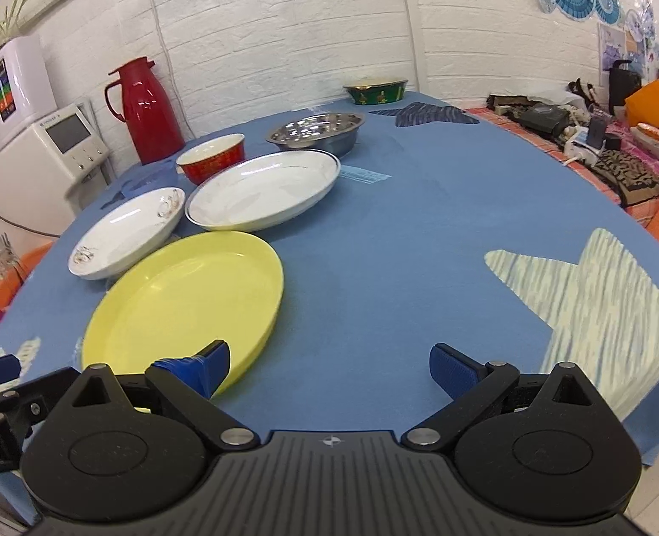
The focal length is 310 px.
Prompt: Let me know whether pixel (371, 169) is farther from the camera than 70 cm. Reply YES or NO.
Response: NO

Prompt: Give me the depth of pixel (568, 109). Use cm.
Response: ~63.6 cm

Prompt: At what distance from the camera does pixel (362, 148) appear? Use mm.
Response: ~451 mm

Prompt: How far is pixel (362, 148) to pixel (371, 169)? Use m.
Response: ~0.088 m

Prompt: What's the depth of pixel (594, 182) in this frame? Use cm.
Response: ~43.4 cm

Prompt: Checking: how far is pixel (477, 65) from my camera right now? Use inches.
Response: ~30.2 in

